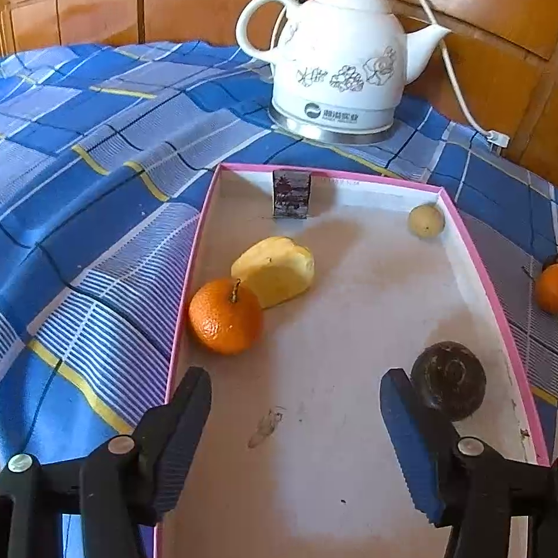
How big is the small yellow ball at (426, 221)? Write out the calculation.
Actual size ≈ 2.9 cm
Opposite edges: (418, 205), (434, 238)
Size in pixels = √((434 − 418)² + (238 − 205)²) = 37 px
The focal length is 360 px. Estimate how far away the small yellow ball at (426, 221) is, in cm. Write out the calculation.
Distance = focal length × actual size ÷ size in pixels = 360 × 2.9 ÷ 37 = 28.2 cm
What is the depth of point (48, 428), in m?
0.154
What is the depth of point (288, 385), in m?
0.186
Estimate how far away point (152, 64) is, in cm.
51.4
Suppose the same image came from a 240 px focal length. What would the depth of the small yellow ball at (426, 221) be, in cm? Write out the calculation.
Distance = focal length × actual size ÷ size in pixels = 240 × 2.9 ÷ 37 = 18.8 cm
